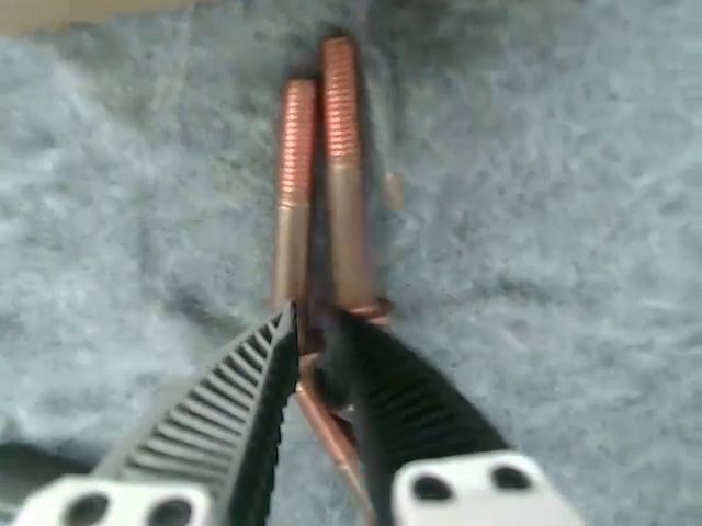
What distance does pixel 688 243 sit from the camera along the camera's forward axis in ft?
0.419

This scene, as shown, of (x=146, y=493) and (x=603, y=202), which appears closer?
(x=146, y=493)

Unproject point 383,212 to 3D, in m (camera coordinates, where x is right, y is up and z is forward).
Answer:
(0.008, 0.014, 0.122)

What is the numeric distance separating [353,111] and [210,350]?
7.2 cm

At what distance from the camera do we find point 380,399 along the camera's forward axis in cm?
9.5

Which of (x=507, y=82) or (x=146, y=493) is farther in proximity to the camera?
(x=507, y=82)

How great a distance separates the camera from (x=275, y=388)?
0.335ft

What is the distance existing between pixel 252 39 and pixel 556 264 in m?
0.092

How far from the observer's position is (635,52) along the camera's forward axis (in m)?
0.112

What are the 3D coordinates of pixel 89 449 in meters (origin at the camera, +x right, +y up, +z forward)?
(-0.073, -0.051, 0.139)

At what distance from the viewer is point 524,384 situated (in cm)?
13.9

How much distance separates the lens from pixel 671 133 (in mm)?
119

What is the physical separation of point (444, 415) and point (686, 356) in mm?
91

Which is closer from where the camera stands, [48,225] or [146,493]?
[146,493]

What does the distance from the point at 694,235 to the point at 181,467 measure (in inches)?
5.16

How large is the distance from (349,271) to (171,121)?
5.4 cm

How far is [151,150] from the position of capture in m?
0.116

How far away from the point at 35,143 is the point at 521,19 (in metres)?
0.114

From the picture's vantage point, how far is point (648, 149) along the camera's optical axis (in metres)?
0.120

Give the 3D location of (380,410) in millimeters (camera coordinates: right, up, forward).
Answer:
(6, -27, 93)

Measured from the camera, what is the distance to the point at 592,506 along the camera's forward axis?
0.506 feet
